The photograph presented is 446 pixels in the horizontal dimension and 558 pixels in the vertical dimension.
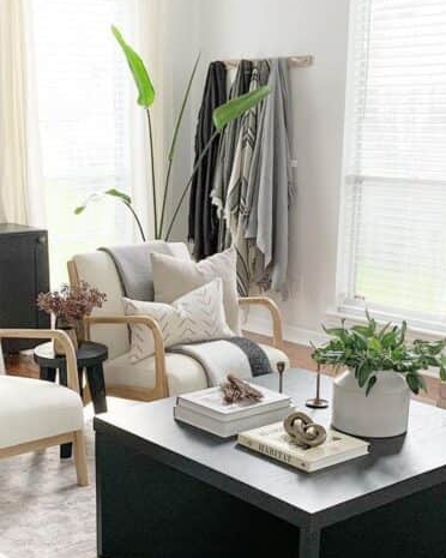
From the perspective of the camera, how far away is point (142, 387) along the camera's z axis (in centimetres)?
383

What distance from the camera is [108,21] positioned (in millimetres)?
6028

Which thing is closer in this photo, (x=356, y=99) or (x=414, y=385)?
(x=414, y=385)

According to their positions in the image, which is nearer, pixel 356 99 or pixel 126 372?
pixel 126 372

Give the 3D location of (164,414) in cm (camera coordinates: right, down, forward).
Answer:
(-18, 42, 296)

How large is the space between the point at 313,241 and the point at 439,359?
3.11 metres

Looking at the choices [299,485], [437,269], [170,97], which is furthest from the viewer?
[170,97]

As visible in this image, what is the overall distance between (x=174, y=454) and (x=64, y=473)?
120 centimetres

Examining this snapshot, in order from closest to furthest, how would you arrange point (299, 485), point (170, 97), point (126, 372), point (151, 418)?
point (299, 485), point (151, 418), point (126, 372), point (170, 97)

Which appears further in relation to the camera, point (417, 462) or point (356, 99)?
point (356, 99)

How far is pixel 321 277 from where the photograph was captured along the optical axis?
583cm

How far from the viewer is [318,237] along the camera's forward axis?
5832mm

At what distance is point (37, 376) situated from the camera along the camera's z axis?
202 inches

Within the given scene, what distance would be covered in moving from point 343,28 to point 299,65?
354mm

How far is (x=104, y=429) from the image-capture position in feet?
9.21

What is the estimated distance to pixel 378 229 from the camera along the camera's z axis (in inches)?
221

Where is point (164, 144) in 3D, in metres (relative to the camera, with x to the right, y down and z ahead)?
(-0.38, -0.85, 6.31)

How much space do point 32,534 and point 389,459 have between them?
1.21 meters

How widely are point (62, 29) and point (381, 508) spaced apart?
3.92m

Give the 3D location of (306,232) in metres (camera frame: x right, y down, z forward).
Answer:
(0.49, -0.27, 5.90)

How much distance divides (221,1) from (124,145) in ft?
3.47

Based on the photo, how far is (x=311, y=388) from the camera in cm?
333

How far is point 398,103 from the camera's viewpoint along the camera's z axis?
5.44 meters
